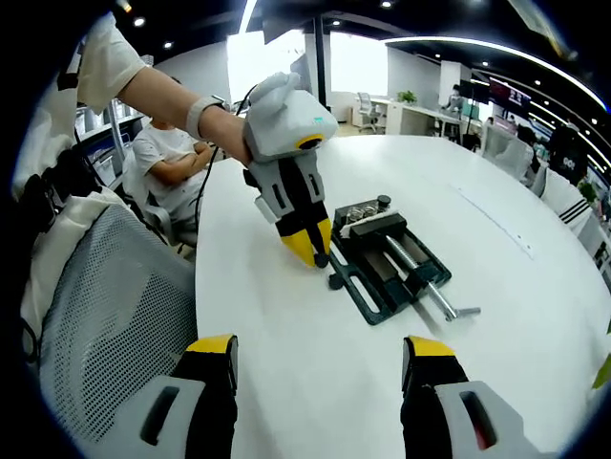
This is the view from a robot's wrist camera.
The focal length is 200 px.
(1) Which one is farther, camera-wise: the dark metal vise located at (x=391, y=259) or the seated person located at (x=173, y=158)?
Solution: The seated person
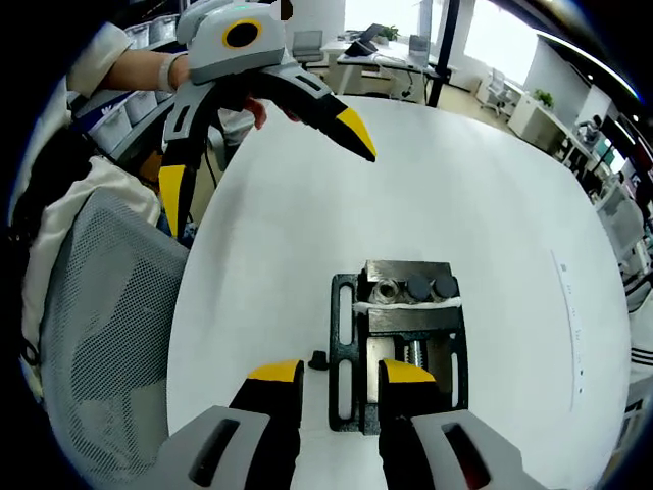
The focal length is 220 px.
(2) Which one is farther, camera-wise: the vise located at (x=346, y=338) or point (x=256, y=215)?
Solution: Point (x=256, y=215)
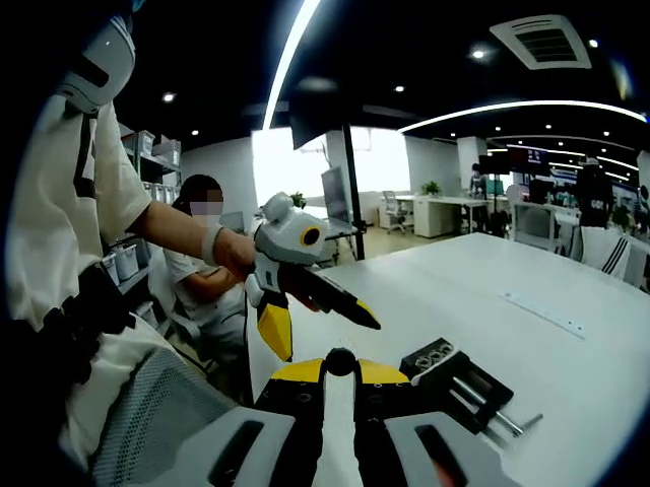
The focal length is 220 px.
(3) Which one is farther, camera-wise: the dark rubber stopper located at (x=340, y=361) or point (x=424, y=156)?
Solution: Point (x=424, y=156)
